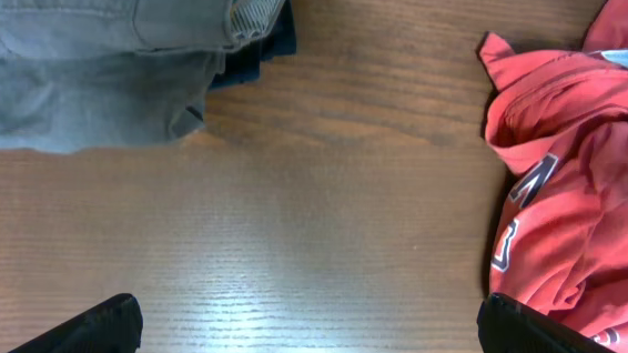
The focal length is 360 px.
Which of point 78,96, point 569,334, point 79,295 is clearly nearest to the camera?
point 569,334

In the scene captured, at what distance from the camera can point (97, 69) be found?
0.15m

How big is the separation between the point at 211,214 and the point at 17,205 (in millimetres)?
133

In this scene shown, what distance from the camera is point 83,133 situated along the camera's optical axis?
0.516ft

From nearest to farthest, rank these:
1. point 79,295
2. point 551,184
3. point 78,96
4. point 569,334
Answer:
point 569,334, point 78,96, point 79,295, point 551,184

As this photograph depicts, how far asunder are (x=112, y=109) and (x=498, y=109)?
27.8 cm

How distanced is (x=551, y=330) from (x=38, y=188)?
0.990 ft

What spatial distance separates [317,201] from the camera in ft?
0.91

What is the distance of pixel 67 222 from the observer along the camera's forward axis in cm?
25.2

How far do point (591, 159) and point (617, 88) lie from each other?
61 mm

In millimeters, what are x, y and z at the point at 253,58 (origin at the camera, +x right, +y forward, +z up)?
(-34, 206, 67)

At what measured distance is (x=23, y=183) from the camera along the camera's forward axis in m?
0.25

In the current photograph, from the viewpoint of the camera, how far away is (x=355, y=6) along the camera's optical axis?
28.3 cm

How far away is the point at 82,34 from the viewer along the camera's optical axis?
13.8 cm

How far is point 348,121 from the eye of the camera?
281mm

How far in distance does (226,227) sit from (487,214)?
0.21 m

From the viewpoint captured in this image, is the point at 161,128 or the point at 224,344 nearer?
the point at 161,128

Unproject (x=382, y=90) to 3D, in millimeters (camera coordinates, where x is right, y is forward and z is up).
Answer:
(54, 285, 67)

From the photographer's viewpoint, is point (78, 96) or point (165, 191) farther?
point (165, 191)

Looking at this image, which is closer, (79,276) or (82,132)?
(82,132)

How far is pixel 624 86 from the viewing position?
288mm

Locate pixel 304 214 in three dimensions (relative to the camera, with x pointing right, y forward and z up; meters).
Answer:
(-0.007, 0.276, -0.029)

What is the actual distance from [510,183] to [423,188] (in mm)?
78
